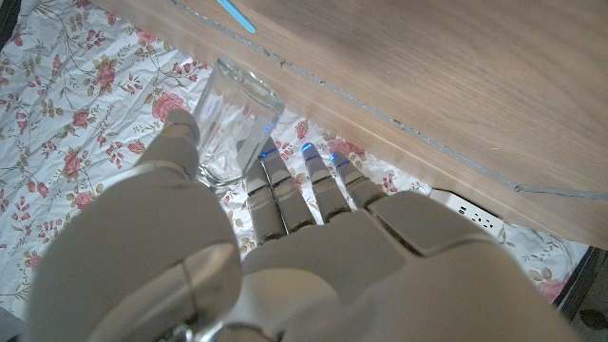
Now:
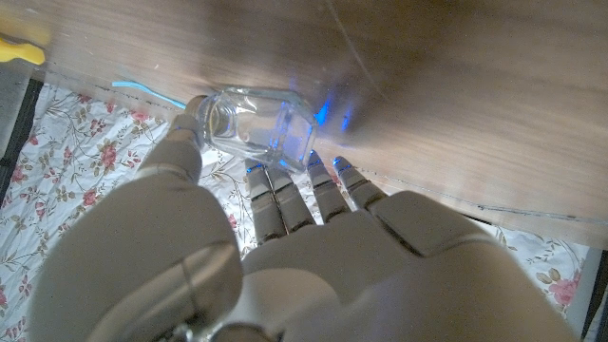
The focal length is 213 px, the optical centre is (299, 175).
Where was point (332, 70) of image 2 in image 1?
out of view
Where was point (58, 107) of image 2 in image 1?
[49, 7]
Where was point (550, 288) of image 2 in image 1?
[539, 285]
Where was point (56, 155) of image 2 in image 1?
[44, 63]
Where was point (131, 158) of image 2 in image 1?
[132, 82]
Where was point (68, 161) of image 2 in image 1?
[58, 72]
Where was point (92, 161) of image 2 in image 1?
[86, 78]
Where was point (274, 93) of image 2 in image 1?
out of view
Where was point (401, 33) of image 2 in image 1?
out of view
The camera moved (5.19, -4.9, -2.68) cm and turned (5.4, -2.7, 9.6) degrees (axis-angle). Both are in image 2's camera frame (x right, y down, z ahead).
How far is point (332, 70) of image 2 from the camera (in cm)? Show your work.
In image 1: out of view, so can't triangulate
Depth by eye ≈ 8.4 cm
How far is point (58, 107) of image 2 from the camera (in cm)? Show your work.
In image 1: (49, 7)
Lens distortion: small, but non-square pixels can throw off triangulation
Depth by eye ≈ 65.2 cm
